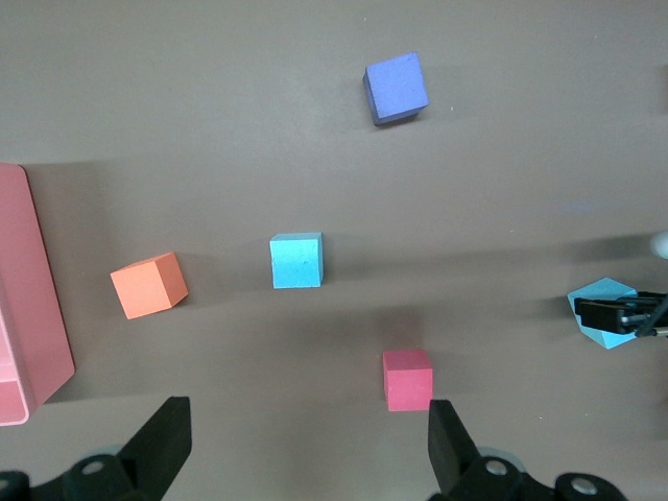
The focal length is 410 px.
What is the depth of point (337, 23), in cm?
49.2
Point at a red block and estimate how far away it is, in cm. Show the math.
Position in the image: (407, 370)
Edges: (407, 351), (410, 411)
Size in pixels = √((410 - 407)² + (411 - 351)²) = 60 px
True size ≈ 7.7 cm
Depth = focal length × true size / size in pixels = 410 × 7.7 / 60 = 52.6 cm
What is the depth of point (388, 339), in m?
0.570
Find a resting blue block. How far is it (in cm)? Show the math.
Position in the image: (392, 80)
Edges: (388, 60), (403, 117)
Size in pixels = √((403 - 388)² + (117 - 60)²) = 59 px
True size ≈ 6.3 cm
Depth = focal length × true size / size in pixels = 410 × 6.3 / 59 = 43.8 cm
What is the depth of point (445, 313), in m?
0.562
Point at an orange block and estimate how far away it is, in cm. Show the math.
Position in the image: (149, 286)
Edges: (141, 260), (158, 310)
Size in pixels = √((158 - 141)² + (310 - 260)²) = 53 px
True size ≈ 6.4 cm
Depth = focal length × true size / size in pixels = 410 × 6.4 / 53 = 49.5 cm
